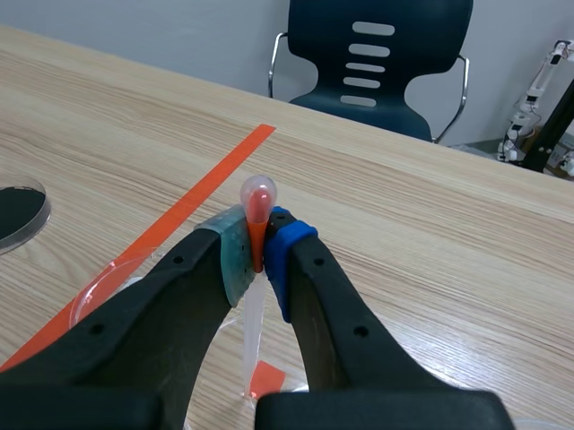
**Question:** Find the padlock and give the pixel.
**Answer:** I can't answer that: there isn't a padlock in the photo.

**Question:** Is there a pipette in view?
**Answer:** yes

